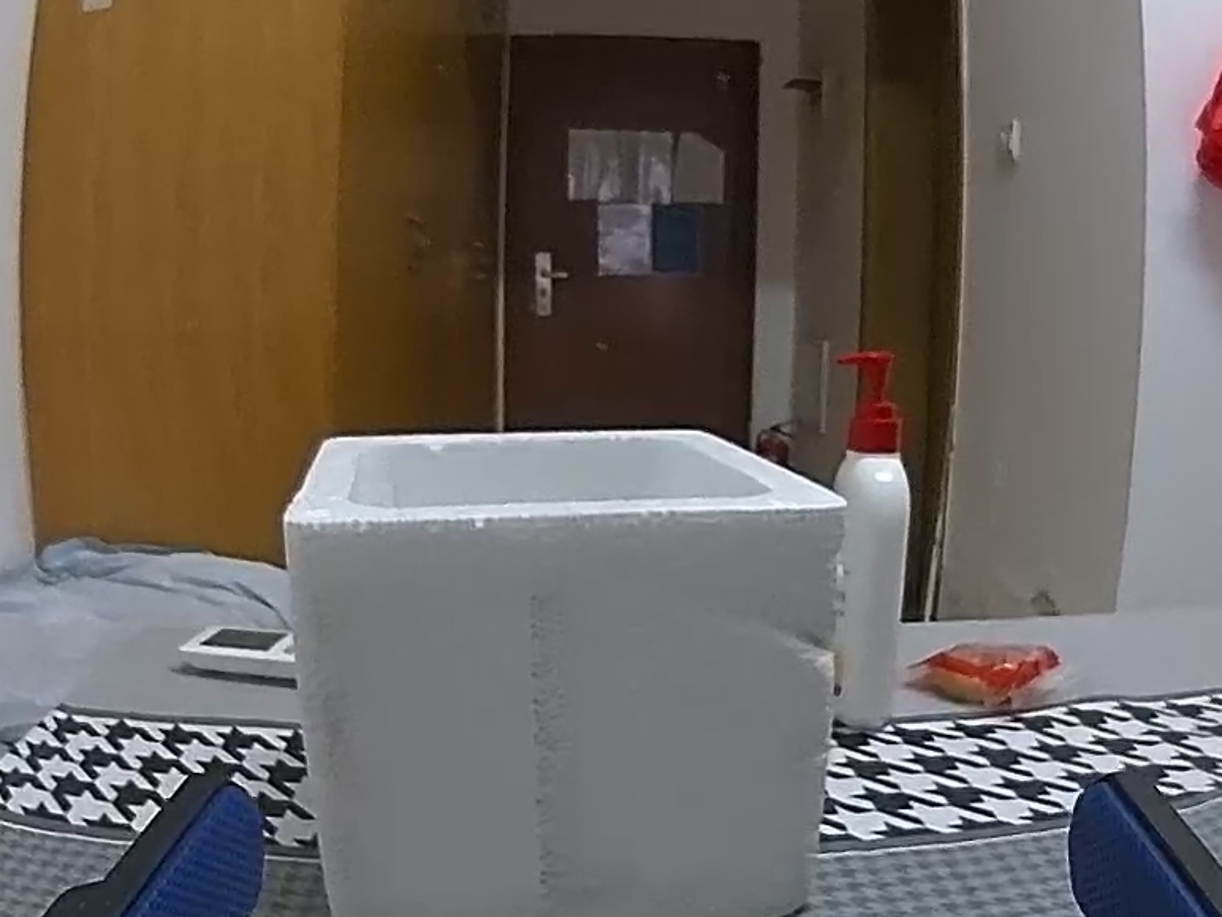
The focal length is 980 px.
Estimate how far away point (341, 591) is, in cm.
27.2
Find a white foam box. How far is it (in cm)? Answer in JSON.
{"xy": [569, 684], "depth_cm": 29.5}
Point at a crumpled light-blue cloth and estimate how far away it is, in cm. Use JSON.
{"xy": [54, 645], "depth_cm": 114.9}
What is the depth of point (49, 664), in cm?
108.9
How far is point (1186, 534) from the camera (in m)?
1.48
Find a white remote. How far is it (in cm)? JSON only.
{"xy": [236, 653], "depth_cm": 54.5}
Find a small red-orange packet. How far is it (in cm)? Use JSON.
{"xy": [979, 669], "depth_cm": 53.6}
